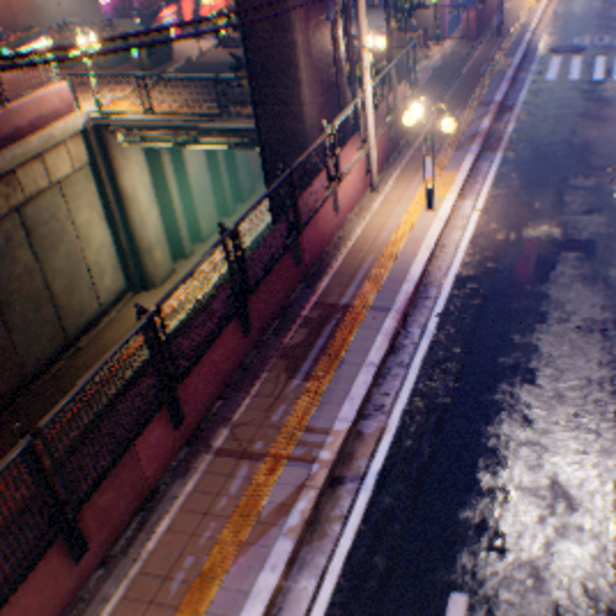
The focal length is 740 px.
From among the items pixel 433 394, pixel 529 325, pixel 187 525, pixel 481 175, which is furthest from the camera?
pixel 481 175

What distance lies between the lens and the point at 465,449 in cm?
983

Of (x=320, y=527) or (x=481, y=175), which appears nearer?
(x=320, y=527)

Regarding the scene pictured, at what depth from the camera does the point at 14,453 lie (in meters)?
7.04

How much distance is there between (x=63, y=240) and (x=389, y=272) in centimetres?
1368

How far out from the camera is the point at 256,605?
7.82 metres

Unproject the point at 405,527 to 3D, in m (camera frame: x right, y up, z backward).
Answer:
(1.23, -2.73, -8.75)

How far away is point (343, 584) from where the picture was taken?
814 centimetres

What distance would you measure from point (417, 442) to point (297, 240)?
4881 mm

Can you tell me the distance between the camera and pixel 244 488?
372 inches

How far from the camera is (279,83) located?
18101 mm

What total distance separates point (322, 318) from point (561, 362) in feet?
13.6

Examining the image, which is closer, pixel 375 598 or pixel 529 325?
pixel 375 598

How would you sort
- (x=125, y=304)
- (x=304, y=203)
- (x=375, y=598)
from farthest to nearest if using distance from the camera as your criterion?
(x=125, y=304) → (x=304, y=203) → (x=375, y=598)

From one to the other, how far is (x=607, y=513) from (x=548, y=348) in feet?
12.2

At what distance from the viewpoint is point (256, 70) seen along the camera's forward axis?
18.1 meters

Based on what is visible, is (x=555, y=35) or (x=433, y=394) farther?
(x=555, y=35)

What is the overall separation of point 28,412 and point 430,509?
53.4 ft

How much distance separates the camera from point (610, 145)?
19.2 meters

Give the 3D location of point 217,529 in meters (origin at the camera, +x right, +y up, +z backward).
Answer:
(-1.07, -2.74, -8.90)

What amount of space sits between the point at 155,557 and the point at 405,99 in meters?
14.4

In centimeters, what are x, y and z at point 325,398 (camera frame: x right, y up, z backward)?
(30, -140, -1090)

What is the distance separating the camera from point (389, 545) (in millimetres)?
8536
